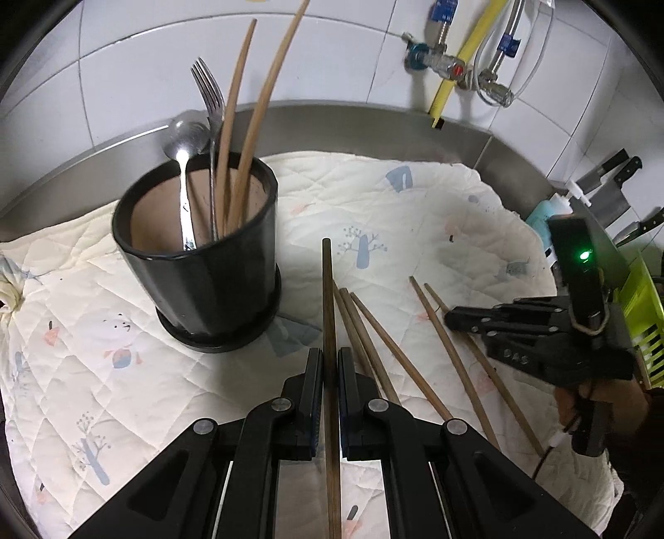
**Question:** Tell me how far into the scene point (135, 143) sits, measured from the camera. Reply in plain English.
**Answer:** Measured from the camera, point (135, 143) is 16 centimetres away.

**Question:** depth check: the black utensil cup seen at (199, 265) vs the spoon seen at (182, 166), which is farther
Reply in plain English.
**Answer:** Of the black utensil cup seen at (199, 265) and the spoon seen at (182, 166), the more remote from the camera is the spoon.

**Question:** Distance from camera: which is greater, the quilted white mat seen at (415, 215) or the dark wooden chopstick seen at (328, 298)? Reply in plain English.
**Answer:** Between the quilted white mat seen at (415, 215) and the dark wooden chopstick seen at (328, 298), the greater distance from the camera belongs to the quilted white mat.

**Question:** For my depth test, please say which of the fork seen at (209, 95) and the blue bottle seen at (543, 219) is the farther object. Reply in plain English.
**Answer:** Of the fork seen at (209, 95) and the blue bottle seen at (543, 219), the more remote from the camera is the blue bottle.

